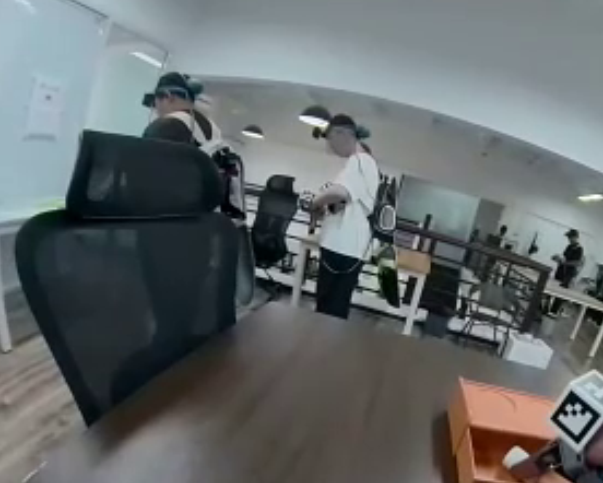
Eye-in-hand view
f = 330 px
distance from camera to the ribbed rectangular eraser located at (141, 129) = no ribbed rectangular eraser in view
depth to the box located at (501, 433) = 0.38 m
